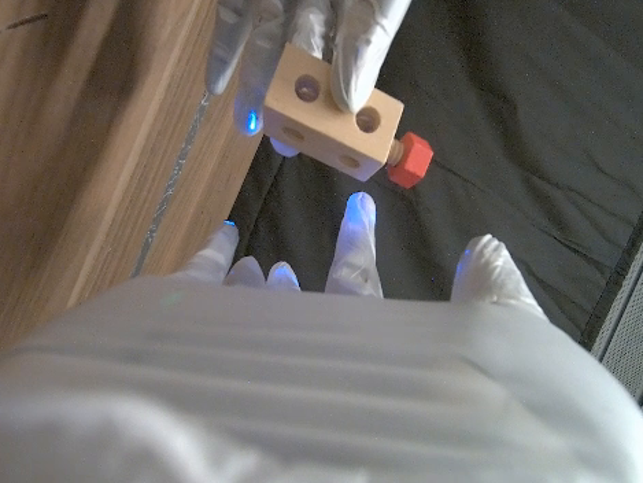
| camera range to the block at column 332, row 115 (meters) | 0.14 |
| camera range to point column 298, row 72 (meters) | 0.14 |
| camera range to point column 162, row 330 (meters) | 0.07 |
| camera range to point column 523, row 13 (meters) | 0.65 |
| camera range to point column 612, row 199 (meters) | 0.67 |
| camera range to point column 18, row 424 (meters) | 0.05 |
